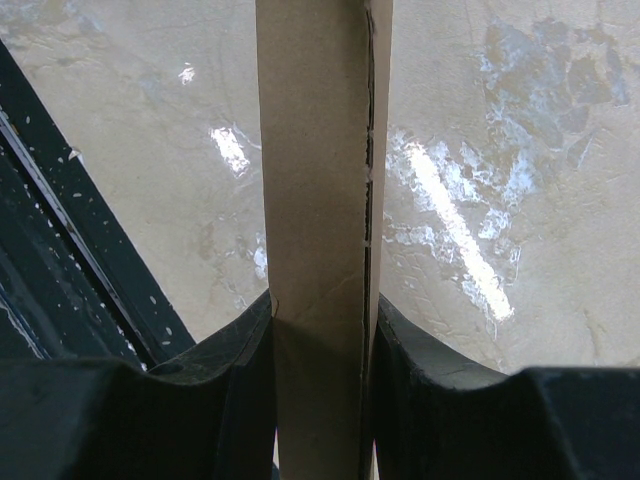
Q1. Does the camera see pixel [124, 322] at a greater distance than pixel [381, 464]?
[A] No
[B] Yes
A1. B

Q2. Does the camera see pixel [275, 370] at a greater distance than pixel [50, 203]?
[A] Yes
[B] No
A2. B

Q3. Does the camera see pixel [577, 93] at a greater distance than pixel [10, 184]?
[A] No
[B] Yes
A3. A

